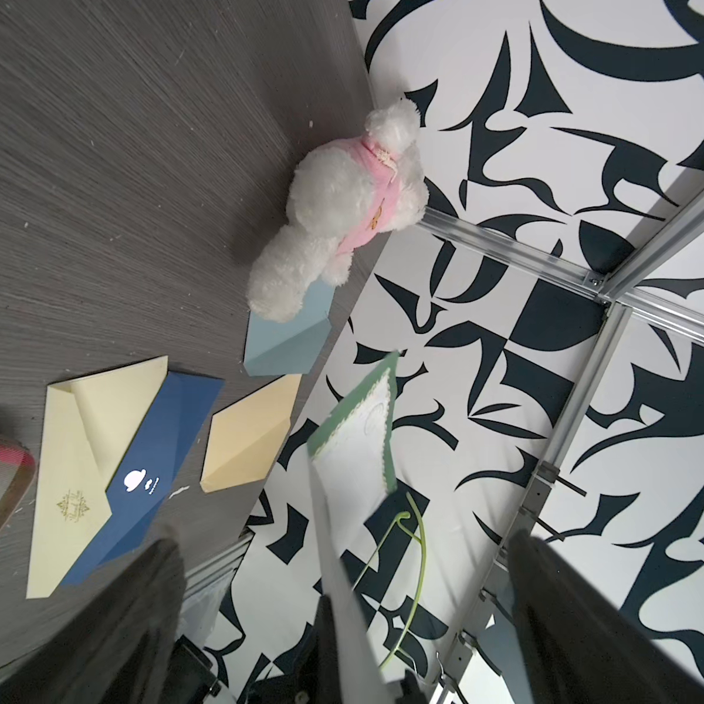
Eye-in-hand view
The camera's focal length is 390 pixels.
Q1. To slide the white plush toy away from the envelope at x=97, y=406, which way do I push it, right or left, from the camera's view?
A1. right

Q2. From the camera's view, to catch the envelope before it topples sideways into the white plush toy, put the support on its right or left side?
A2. right

